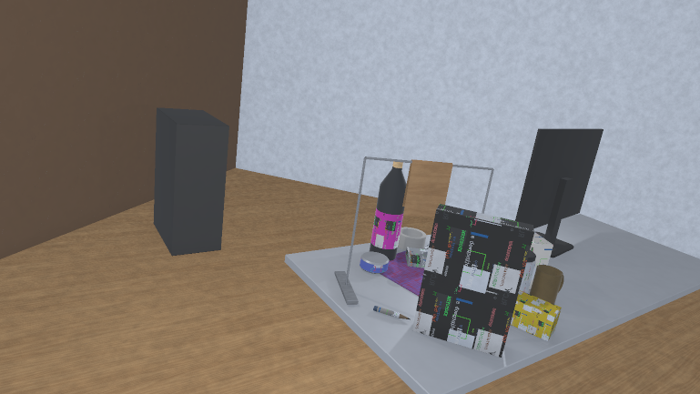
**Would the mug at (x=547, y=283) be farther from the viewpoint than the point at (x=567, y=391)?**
no

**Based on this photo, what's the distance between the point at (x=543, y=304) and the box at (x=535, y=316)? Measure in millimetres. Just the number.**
46

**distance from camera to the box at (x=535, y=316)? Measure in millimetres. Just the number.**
1118

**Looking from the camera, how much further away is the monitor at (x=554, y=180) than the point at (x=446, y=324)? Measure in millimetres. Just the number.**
598

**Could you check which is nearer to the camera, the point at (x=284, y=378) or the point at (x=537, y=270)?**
point at (x=537, y=270)

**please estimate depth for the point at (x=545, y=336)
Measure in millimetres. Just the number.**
1110

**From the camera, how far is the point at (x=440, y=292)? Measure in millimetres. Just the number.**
1038

